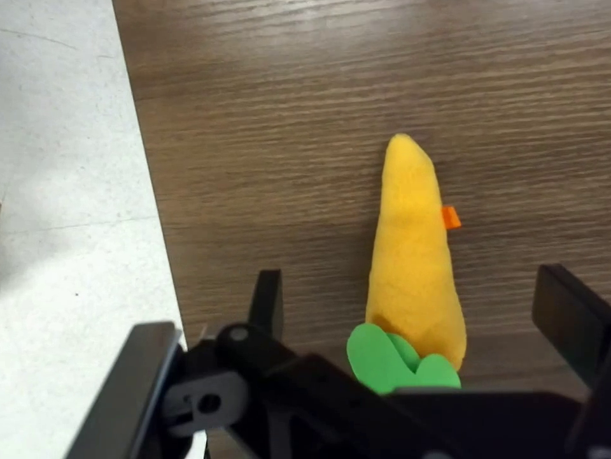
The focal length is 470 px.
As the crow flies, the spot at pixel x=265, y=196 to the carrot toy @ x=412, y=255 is 3.4in.
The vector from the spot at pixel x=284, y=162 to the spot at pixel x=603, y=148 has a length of 5.8in.
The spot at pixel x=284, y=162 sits 9.1in from the camera.
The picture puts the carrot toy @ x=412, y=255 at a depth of 7.3in.
